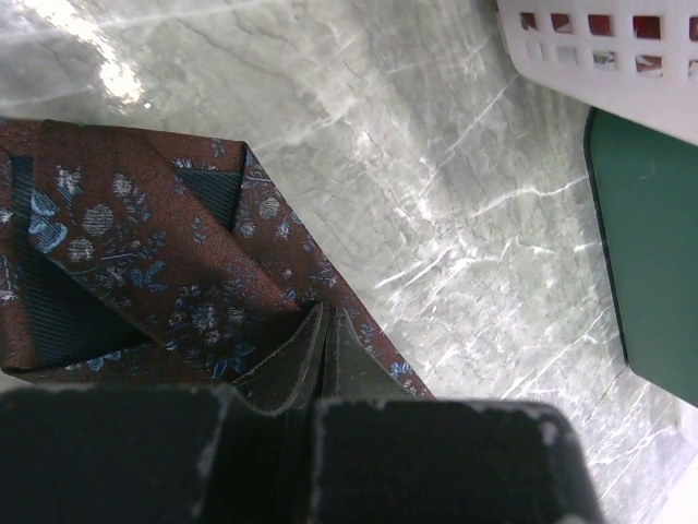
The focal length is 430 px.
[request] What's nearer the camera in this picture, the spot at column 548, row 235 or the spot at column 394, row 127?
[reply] The spot at column 394, row 127 is in front.
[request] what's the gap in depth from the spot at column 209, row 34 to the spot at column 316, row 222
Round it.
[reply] I'd say 4 cm.
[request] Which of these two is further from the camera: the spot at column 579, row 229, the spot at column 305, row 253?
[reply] The spot at column 579, row 229 is deeper.
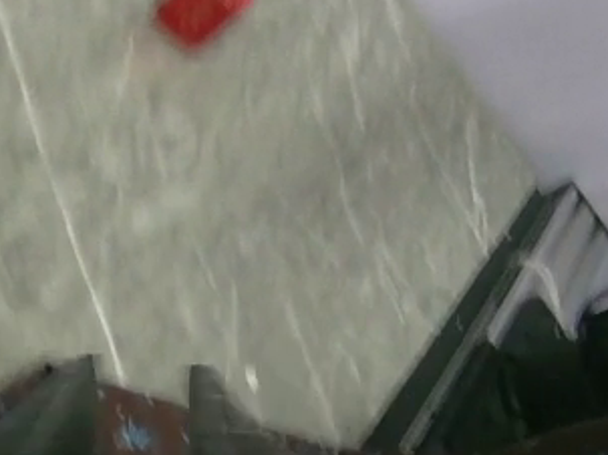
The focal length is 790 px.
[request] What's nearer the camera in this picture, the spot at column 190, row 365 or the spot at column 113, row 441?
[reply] The spot at column 113, row 441 is in front.
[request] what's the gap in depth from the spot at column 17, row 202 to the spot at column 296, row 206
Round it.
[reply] I'd say 15 cm.
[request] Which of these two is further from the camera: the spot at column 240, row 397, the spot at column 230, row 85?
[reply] The spot at column 230, row 85 is deeper.
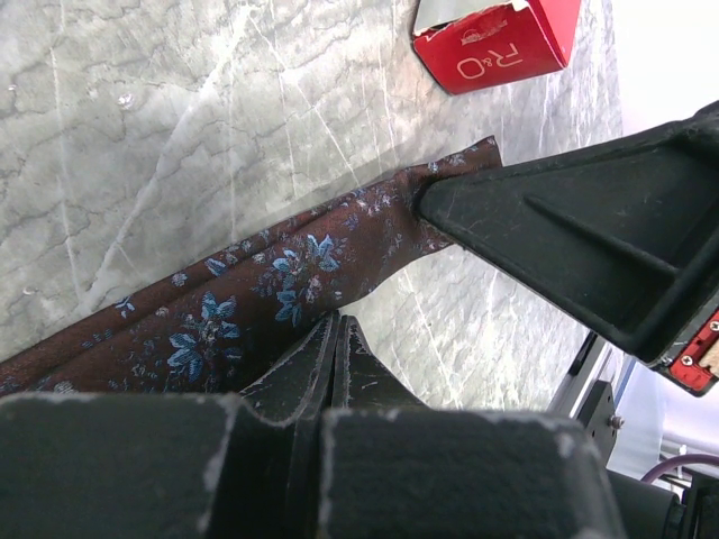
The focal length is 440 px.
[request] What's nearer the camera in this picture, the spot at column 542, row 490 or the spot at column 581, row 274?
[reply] The spot at column 542, row 490 is in front.
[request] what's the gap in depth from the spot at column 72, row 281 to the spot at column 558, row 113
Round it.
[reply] I'd say 18 cm.
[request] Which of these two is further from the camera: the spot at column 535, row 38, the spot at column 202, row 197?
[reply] The spot at column 535, row 38 is deeper.
